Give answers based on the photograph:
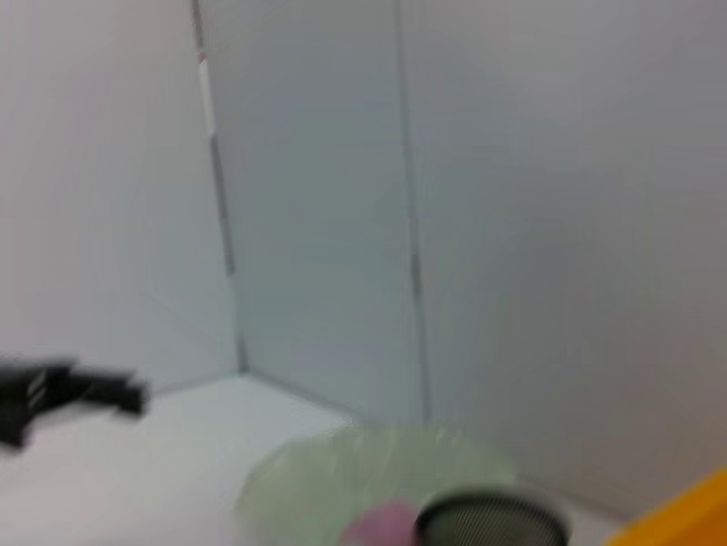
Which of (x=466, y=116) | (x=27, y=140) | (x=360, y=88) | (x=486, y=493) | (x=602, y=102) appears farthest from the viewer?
(x=27, y=140)

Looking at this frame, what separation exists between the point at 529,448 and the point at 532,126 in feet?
0.931

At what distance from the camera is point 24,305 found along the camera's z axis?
0.861 m

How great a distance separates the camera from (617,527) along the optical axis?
0.548 metres

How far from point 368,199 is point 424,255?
0.305 feet

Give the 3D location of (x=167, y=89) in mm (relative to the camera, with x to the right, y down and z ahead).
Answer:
(-271, -247, 924)

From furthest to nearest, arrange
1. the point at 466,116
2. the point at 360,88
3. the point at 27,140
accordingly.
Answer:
the point at 27,140, the point at 360,88, the point at 466,116

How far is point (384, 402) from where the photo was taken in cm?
77.4

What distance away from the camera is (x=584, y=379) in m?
0.560

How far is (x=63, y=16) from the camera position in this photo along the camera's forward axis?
33.35 inches

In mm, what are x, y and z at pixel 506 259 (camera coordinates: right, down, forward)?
(117, -13, 594)

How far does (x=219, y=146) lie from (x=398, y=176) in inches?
14.43

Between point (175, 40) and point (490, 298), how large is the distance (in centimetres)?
58.1

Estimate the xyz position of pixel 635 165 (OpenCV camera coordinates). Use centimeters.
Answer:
(18.6, -7.7, 48.7)

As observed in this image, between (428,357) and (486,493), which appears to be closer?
(486,493)

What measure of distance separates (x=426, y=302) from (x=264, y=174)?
30.7 centimetres

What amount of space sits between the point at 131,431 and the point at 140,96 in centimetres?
42.9

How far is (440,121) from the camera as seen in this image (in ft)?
2.029

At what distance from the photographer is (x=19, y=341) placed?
0.863 m

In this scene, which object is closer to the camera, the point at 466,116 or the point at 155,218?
the point at 466,116

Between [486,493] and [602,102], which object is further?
[602,102]

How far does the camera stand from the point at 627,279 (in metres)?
0.510

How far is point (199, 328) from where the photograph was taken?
98.7 centimetres
